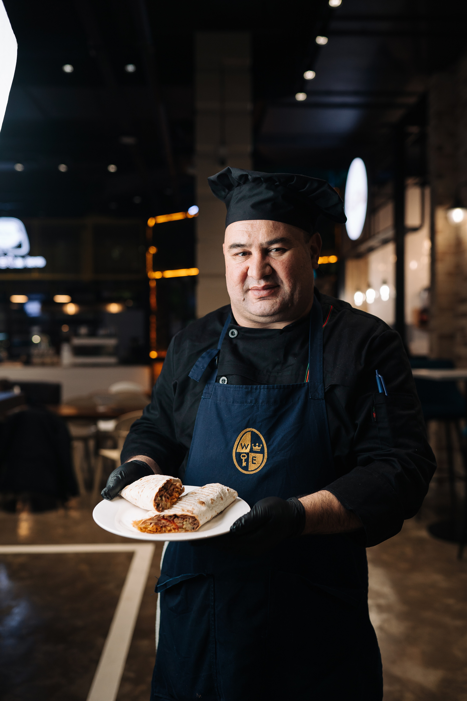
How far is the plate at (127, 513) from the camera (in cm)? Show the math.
Endpoints: (93, 509), (248, 511)
Actual size: about 24.9 cm
Size in pixels = sqrt((248 - 93)^2 + (511 - 509)^2) = 155 px
Focal length: about 680 px
Distance = focal length * actual size / size in pixels = 680 * 24.9 / 155 = 109.2 cm
